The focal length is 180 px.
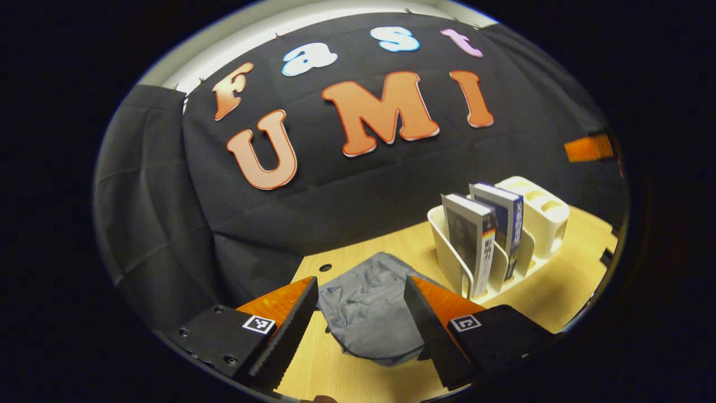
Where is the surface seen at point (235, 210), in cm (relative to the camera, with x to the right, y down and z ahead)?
(-54.4, 2.6, 66.2)

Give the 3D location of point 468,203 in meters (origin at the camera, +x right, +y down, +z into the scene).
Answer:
(0.220, -0.003, 0.306)

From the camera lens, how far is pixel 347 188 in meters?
0.646

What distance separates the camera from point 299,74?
18.04 inches

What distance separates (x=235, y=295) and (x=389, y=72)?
133.1cm

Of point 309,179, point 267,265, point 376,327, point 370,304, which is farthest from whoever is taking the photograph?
point 267,265

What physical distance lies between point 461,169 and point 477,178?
0.294 ft

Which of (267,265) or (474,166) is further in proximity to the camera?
(267,265)

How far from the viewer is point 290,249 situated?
0.755m

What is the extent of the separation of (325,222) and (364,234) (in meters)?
0.171

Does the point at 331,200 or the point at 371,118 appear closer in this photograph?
the point at 371,118

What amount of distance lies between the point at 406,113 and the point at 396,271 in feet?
1.801

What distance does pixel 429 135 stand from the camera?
1.657 feet

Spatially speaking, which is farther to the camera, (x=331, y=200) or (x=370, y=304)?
(x=331, y=200)

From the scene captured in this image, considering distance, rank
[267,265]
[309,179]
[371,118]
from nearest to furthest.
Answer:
[371,118], [309,179], [267,265]

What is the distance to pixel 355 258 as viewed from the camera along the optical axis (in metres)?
0.684

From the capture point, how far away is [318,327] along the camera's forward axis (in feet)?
1.312

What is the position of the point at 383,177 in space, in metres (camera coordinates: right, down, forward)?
(0.092, -0.109, 0.617)

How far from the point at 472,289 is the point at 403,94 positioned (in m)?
0.610

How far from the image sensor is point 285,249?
2.473ft

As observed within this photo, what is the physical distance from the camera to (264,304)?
0.283 ft

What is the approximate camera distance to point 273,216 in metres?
0.683

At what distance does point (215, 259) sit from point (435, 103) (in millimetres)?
1216
